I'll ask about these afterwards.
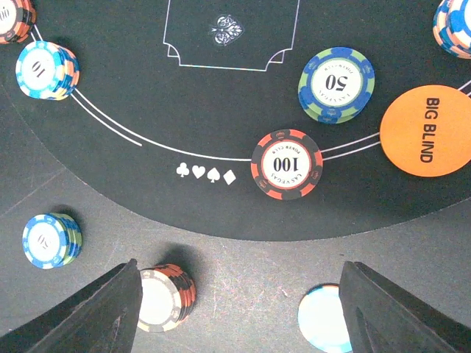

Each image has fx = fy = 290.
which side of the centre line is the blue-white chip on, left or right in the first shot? Left.
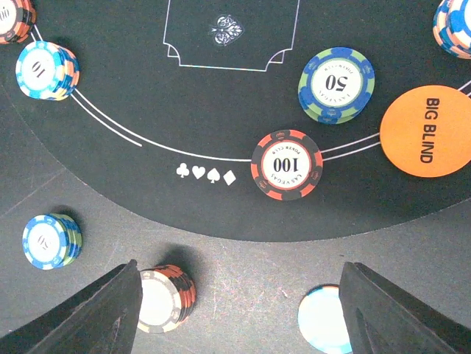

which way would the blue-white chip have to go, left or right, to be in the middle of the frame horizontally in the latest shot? Right.
